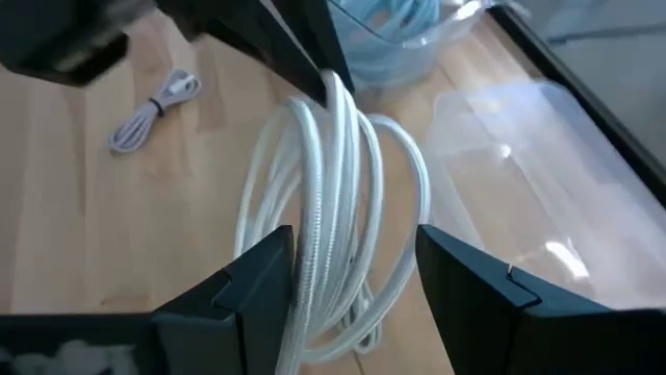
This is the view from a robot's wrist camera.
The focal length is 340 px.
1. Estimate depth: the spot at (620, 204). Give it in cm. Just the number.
35.0
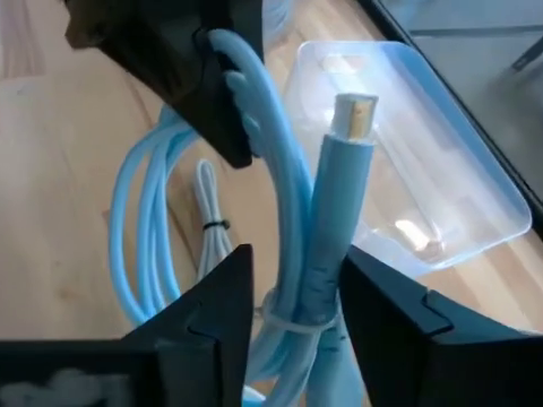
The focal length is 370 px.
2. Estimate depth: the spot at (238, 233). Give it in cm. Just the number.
27.8
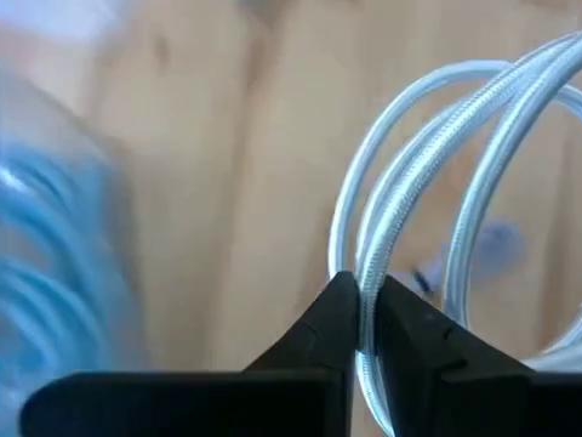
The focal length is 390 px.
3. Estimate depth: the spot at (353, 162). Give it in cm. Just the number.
22.6
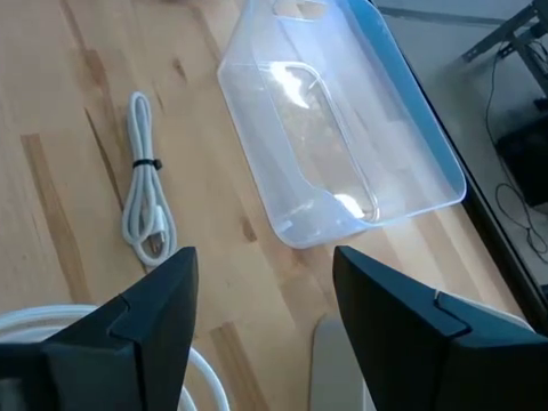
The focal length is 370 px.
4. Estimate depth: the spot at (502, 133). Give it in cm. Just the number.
267.2
